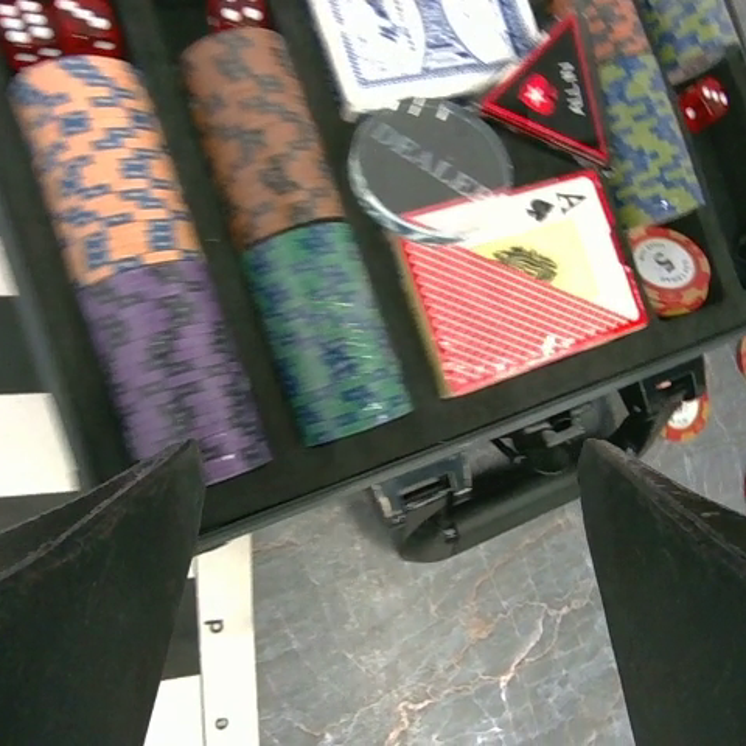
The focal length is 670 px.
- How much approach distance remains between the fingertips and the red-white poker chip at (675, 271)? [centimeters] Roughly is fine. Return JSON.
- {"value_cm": 14}
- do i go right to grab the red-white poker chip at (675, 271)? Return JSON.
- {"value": true}
